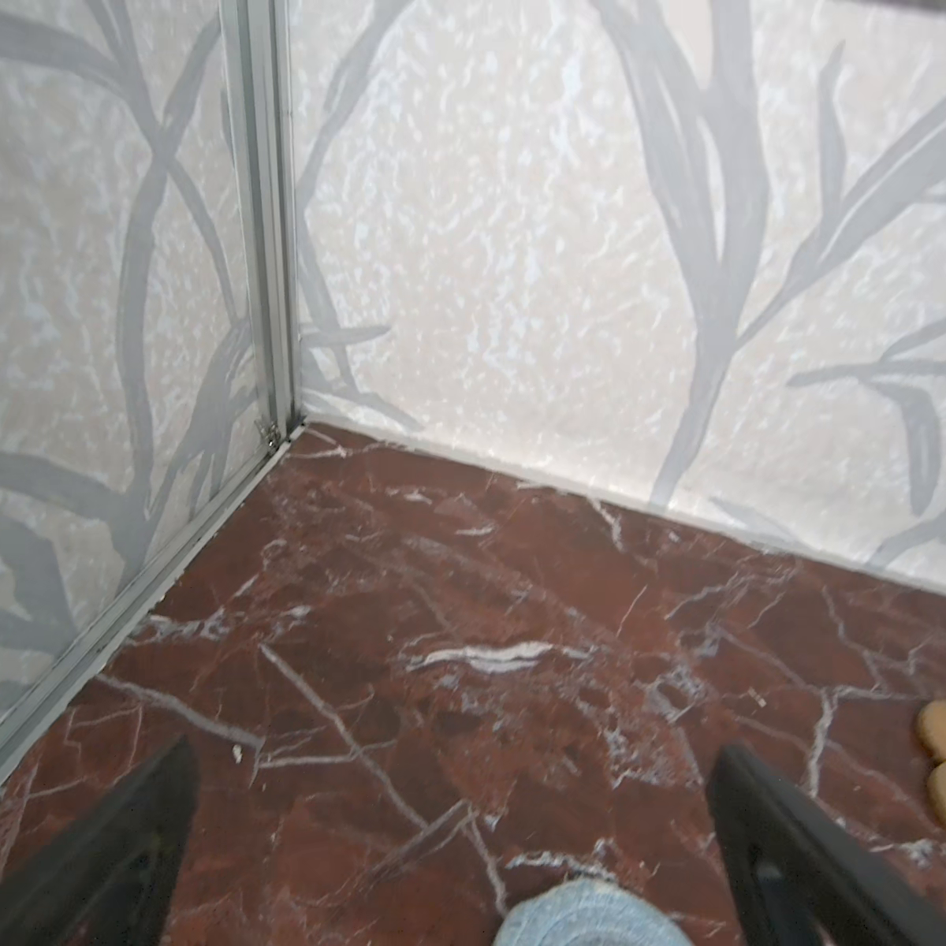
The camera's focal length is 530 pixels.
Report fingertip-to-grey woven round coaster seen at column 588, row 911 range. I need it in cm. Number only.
21.5
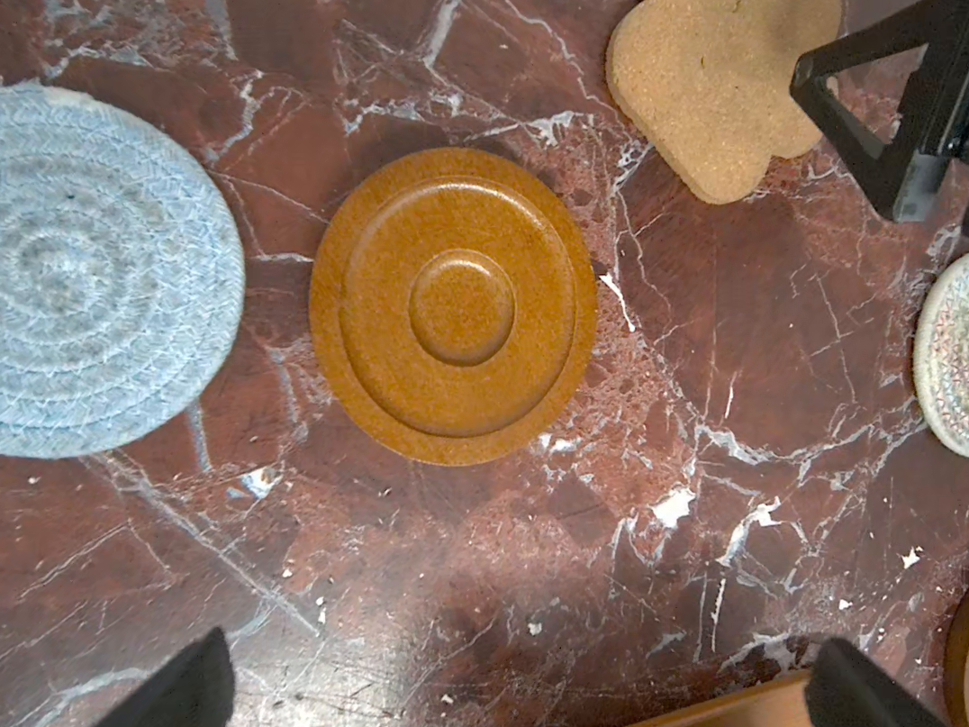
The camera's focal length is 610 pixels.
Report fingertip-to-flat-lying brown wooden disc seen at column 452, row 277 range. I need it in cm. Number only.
15.3
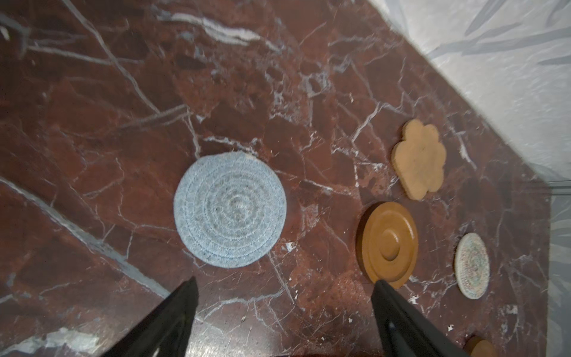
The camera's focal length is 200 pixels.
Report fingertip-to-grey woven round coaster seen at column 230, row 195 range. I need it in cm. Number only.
12.0
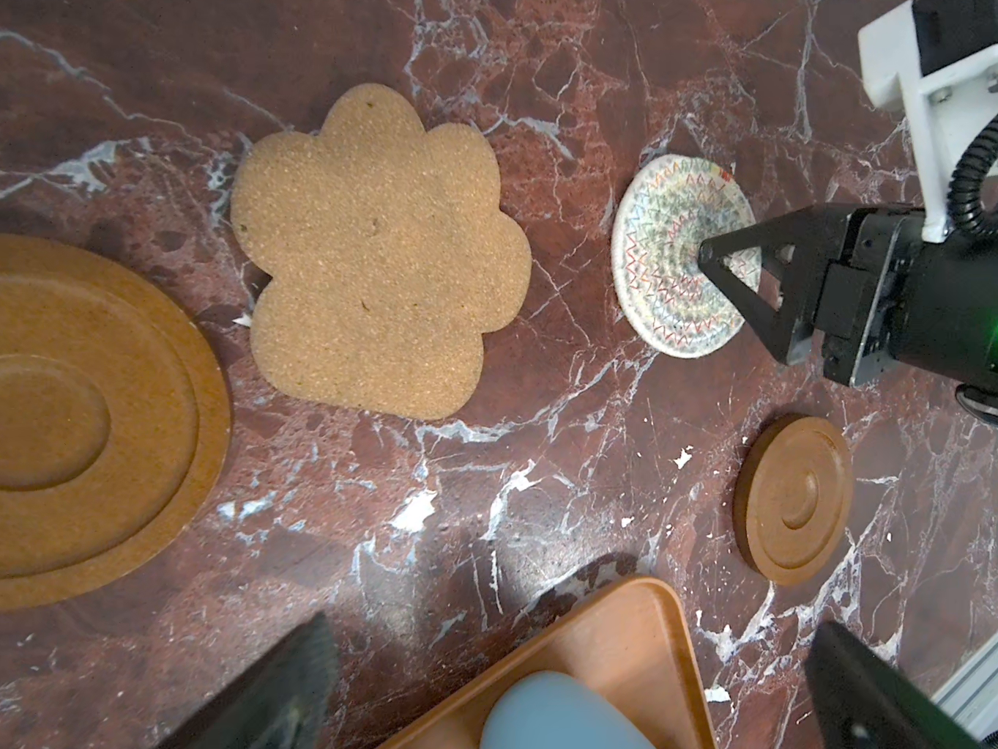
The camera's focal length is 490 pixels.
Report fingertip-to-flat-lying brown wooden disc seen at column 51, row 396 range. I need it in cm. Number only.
18.3
